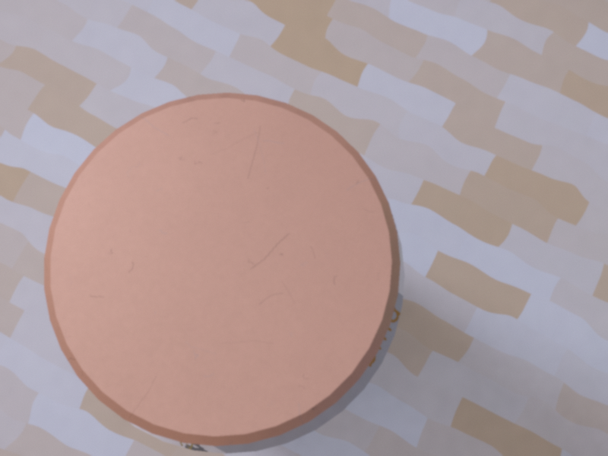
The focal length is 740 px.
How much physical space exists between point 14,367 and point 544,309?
20.4cm

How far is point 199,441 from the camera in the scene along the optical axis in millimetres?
144

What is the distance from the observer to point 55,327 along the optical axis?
14.8 centimetres

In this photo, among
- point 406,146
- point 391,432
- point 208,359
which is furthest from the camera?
point 406,146

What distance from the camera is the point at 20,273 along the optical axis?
0.287 m

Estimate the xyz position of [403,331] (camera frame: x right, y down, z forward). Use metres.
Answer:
(0.038, 0.040, 0.282)

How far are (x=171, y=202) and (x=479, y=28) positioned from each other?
0.656 feet

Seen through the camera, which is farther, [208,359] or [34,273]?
[34,273]

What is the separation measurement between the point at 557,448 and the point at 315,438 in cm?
9.0

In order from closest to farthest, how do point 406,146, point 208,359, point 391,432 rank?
point 208,359 → point 391,432 → point 406,146

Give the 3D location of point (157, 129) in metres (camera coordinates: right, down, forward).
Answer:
(-0.031, -0.021, 0.155)

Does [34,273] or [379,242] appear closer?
[379,242]

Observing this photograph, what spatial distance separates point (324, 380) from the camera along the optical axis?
0.145 metres

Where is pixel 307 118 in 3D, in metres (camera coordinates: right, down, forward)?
(0.001, -0.023, 0.156)

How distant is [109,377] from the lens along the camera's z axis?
0.145 metres

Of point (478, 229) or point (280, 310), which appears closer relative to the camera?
point (280, 310)

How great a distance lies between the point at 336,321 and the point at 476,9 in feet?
0.676

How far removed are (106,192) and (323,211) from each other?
4.5cm

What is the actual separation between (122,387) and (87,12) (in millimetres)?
212

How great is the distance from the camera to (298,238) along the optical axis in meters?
0.150

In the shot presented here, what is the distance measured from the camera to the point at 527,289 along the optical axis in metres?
0.285

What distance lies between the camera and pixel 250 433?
143 millimetres

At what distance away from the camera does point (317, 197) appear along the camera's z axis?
152 mm
